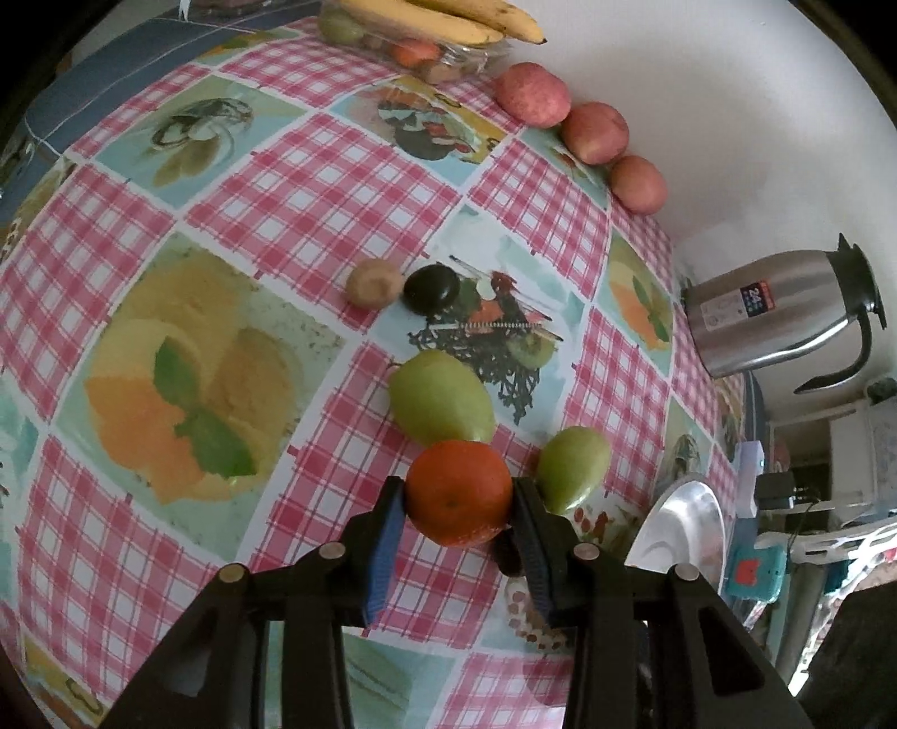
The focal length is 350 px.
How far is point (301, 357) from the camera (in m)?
0.144
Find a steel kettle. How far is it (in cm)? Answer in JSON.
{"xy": [727, 309], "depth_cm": 29.7}
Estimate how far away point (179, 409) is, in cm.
11.3
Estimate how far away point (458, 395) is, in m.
0.138
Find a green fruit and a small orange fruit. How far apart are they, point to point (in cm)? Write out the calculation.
Green fruit: at (437, 398), depth ≈ 13.5 cm
Small orange fruit: at (459, 489), depth ≈ 10.8 cm
Offset across the image ≈ 3.0 cm
Depth offset = 13.5 - 10.8 = 2.7 cm
Total distance = sqrt(offset across the image^2 + depth offset^2) = sqrt(3.0^2 + 2.7^2) = 4.0 cm
